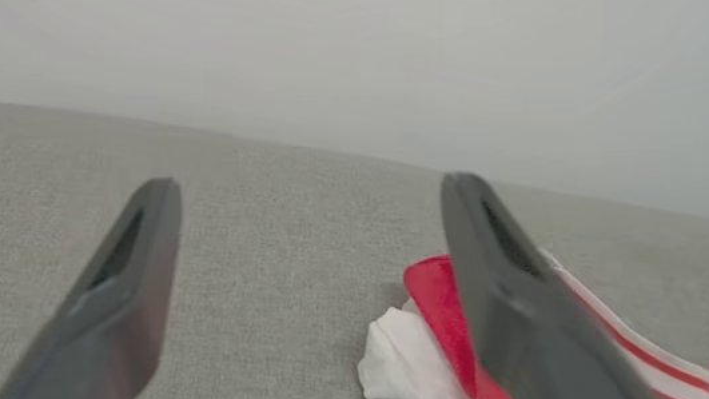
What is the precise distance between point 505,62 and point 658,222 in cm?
22.7

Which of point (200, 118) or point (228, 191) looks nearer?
point (228, 191)

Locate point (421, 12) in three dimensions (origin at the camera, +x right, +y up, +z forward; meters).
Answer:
(0.063, 0.177, 0.612)

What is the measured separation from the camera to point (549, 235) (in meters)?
0.443

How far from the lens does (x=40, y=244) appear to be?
0.353m

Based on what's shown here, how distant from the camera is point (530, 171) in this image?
0.718 m

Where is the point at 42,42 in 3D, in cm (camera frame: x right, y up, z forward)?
(-29.6, 14.7, 59.0)

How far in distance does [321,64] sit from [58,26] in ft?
0.824

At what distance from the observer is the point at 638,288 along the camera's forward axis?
1.353ft

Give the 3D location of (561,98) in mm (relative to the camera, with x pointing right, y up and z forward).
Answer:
(210, 104, 677)

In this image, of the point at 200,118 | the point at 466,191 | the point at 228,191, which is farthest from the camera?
the point at 200,118

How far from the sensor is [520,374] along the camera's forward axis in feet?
0.265

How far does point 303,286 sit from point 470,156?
38.3cm

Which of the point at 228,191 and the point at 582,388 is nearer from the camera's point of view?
the point at 582,388

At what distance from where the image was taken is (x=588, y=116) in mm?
692

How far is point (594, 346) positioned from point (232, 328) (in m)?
0.270

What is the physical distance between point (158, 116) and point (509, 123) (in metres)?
0.358

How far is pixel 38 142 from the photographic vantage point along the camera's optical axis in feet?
1.465

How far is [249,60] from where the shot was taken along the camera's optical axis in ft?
2.033

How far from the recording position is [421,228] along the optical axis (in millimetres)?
424

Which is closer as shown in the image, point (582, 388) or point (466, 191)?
point (582, 388)

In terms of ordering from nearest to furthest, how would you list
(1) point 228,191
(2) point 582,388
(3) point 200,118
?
(2) point 582,388 < (1) point 228,191 < (3) point 200,118

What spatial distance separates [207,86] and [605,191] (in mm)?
445
